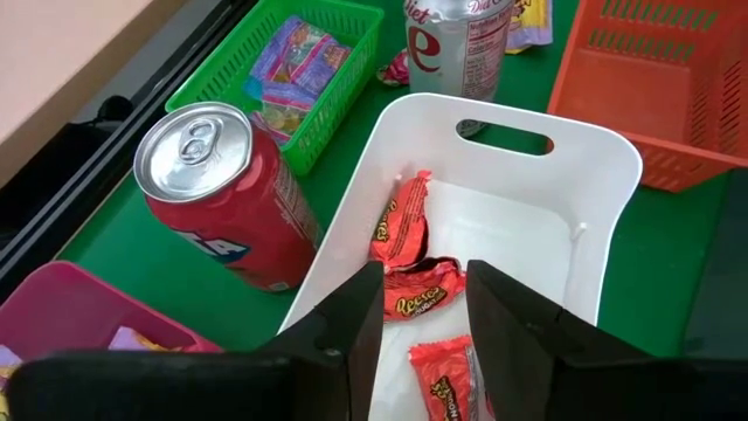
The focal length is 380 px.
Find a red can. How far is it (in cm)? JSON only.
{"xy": [214, 177], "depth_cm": 15.9}
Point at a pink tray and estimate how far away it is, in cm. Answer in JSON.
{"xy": [63, 313], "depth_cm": 22.6}
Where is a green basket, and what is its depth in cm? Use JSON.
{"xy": [348, 21], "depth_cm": 31.8}
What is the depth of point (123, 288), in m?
0.277
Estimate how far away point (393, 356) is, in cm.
22.7
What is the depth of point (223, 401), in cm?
3.6
